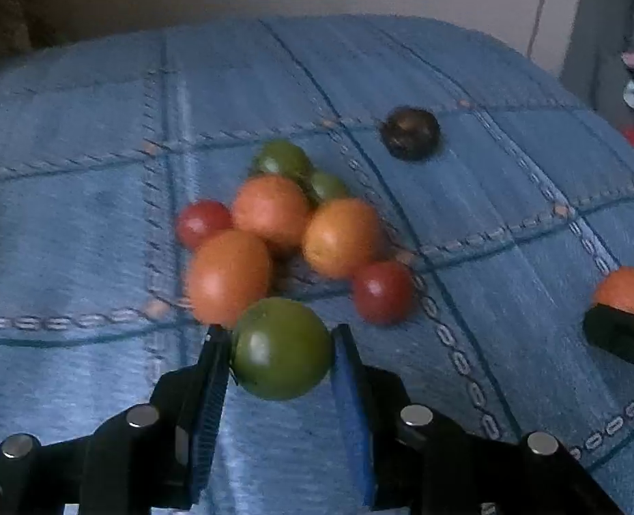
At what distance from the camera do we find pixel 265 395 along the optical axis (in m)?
0.108

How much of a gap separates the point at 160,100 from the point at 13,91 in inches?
6.61

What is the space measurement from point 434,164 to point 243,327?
208 millimetres

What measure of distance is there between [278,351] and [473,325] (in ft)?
0.397

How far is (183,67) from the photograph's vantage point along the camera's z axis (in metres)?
0.345

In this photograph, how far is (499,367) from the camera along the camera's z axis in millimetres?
176

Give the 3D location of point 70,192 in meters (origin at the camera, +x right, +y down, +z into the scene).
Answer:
(-0.150, -0.039, 0.222)

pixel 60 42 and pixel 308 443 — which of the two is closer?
pixel 308 443

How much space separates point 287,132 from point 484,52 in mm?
303

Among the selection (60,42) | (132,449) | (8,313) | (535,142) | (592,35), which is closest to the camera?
(132,449)

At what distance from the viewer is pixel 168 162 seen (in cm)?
25.0

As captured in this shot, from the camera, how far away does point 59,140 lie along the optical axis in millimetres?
253

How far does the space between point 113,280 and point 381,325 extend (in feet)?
0.422

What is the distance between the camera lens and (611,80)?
45.24 inches

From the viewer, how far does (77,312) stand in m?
0.171

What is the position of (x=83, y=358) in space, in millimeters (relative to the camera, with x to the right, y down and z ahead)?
(-99, 45, 157)

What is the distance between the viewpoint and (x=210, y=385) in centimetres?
9.1

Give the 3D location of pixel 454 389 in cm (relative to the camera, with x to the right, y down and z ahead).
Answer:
(6.0, 5.7, 16.8)

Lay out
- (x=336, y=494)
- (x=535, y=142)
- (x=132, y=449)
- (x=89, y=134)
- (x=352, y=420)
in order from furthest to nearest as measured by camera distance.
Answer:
(x=535, y=142) → (x=89, y=134) → (x=336, y=494) → (x=352, y=420) → (x=132, y=449)

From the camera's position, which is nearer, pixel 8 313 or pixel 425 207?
pixel 8 313

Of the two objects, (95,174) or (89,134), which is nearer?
(95,174)

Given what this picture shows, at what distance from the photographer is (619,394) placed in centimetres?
16.4

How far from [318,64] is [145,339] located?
0.304m
